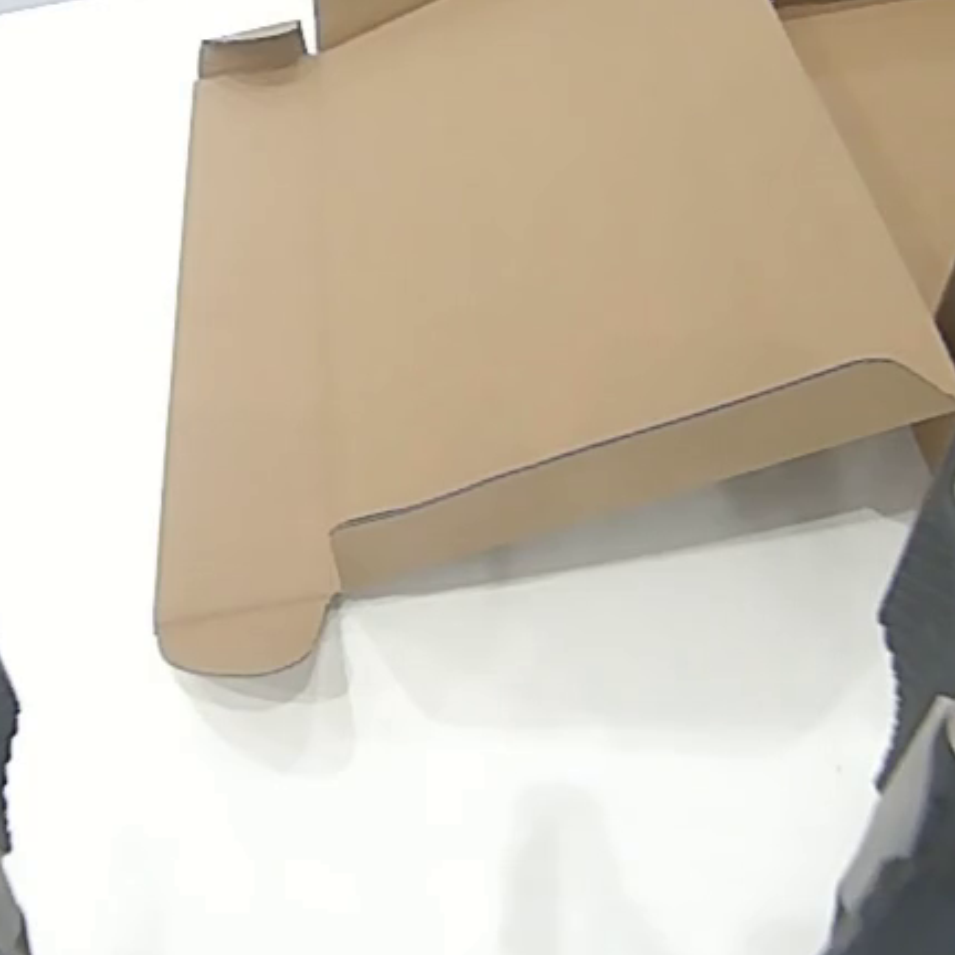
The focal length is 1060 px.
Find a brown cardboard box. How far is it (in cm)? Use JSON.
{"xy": [540, 253], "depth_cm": 39.8}
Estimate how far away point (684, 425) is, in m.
0.299
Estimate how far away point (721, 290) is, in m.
0.355
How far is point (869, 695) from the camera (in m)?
0.319
